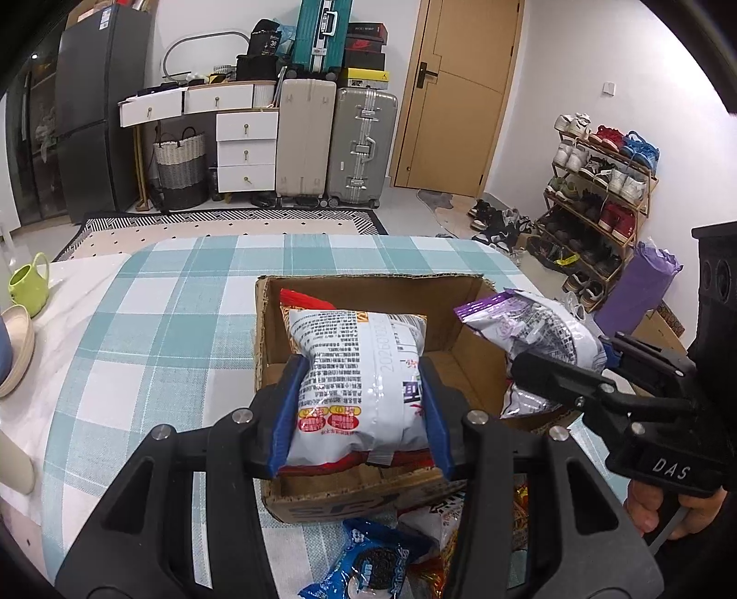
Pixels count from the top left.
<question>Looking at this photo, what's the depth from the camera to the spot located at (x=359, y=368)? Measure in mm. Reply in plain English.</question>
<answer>The distance between the lens and the spot located at (x=359, y=368) is 111 millimeters.</answer>
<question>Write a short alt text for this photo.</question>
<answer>A black gripper holds a snack bag over an open cardboard box on a checked tablecloth.</answer>
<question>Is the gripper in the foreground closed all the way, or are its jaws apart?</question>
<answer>Its jaws are apart, around a snack bag</answer>
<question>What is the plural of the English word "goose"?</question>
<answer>Geese</answer>
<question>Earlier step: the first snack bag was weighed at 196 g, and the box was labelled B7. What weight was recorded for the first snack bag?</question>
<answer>196 g</answer>
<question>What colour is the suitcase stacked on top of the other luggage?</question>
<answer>Teal</answer>
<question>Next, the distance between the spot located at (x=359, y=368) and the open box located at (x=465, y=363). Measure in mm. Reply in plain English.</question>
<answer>Taking depth into account, the spot located at (x=359, y=368) and the open box located at (x=465, y=363) are 247 millimeters apart.</answer>
